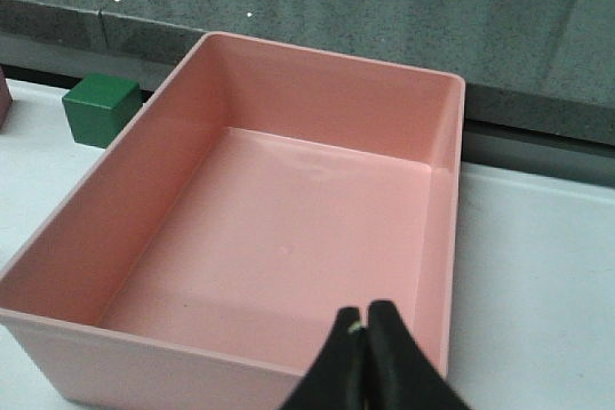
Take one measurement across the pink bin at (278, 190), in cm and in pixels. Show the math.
Real span ≈ 24.0 cm
Edge pixels: (63, 202), (451, 273)
Span in pixels = √((451 − 63)² + (273 − 202)²) = 394 px
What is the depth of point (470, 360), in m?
0.412
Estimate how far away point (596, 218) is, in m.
0.545
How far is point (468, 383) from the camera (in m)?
0.399
